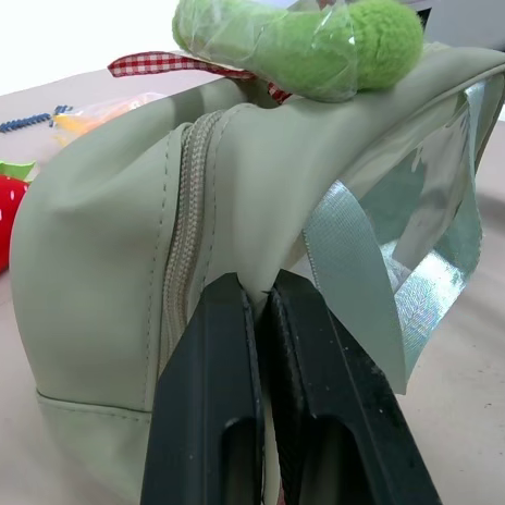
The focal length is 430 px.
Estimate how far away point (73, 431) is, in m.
0.13
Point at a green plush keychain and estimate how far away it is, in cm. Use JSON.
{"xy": [329, 53], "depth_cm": 10.7}
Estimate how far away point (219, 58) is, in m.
0.13
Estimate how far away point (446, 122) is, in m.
0.15
